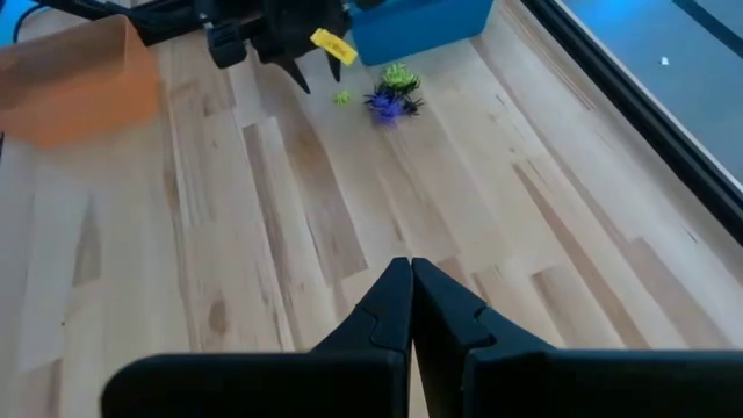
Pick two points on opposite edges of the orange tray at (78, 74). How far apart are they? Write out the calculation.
Real span: about 14.5 cm
Edge pixels: (60, 32), (89, 136)
Span in pixels = sqrt((89 - 60)^2 + (136 - 32)^2) = 108 px
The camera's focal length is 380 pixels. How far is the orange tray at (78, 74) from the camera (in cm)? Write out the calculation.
Distance = focal length * real span / span in pixels = 380 * 14.5 / 108 = 51.0 cm
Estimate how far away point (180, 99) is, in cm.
50.1
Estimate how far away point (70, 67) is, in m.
0.505
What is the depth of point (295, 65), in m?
0.404
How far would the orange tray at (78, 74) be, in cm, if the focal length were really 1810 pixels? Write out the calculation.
Distance = focal length * real span / span in pixels = 1810 * 14.5 / 108 = 243.0 cm
